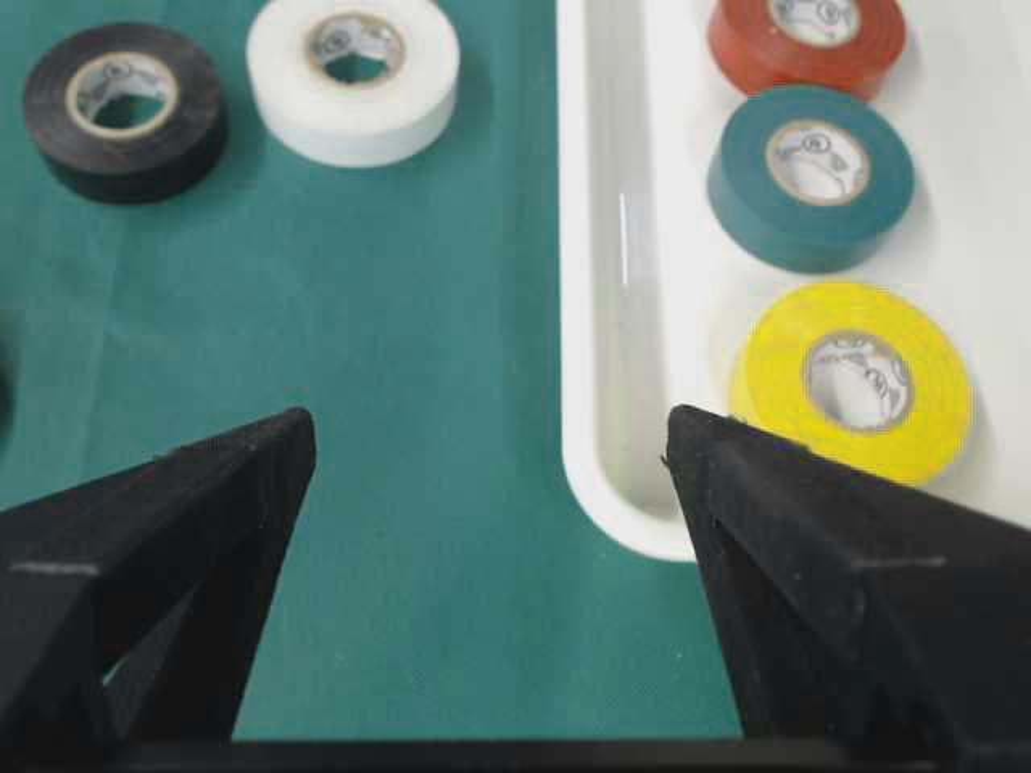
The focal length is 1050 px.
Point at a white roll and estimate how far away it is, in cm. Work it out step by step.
Pixel: (377, 121)
Opposite edges: (252, 83), (456, 83)
Size in pixels = 456 - 252 = 204 px
Physical size: about 7.0 cm
Distance from the camera = focal length * physical size / size in pixels = 1050 * 7.0 / 204 = 36.0 cm
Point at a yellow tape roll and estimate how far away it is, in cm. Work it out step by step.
Pixel: (846, 371)
Opposite edges: (756, 330), (969, 425)
Size in pixels = sqrt((969 - 756)^2 + (425 - 330)^2) = 233 px
Physical size: about 7.1 cm
Distance from the camera = focal length * physical size / size in pixels = 1050 * 7.1 / 233 = 32.0 cm
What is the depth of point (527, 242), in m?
0.36
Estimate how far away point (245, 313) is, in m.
0.34
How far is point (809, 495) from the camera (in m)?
0.11
